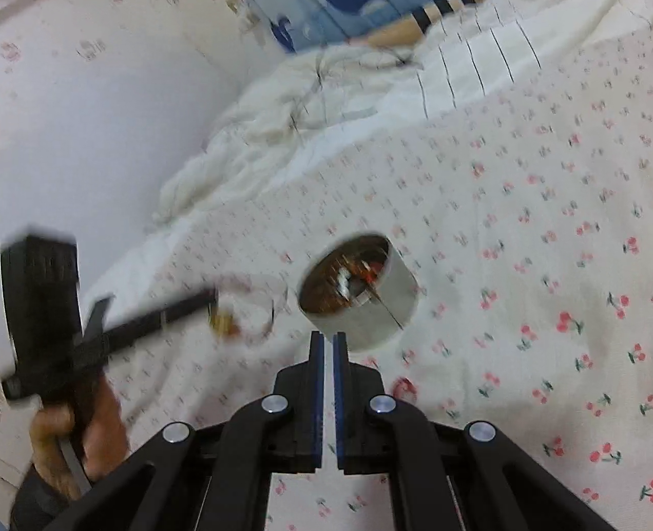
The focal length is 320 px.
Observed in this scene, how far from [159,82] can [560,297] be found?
1.146 m

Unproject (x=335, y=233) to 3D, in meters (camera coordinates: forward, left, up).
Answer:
(0.404, -0.012, 0.040)

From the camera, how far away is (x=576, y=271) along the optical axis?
156mm

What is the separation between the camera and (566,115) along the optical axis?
0.234 metres

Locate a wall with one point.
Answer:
[45, 126]

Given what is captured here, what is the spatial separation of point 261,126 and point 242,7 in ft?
1.753

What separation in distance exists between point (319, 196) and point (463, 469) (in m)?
0.475

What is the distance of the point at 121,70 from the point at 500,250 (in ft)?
3.764

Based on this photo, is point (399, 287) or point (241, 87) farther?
point (241, 87)

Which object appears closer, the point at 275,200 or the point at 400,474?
the point at 400,474

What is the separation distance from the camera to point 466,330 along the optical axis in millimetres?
197

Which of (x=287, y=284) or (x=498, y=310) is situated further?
(x=287, y=284)

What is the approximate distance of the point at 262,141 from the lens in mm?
821

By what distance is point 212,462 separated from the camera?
63 mm

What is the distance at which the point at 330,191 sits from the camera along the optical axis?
1.598 feet

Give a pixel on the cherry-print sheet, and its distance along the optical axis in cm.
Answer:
[584,229], 16.7 cm

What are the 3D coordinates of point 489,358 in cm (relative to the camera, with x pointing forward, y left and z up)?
(17.1, -10.1, -5.8)

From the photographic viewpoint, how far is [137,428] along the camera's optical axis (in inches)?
15.11

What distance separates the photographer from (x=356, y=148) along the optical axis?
0.530 m
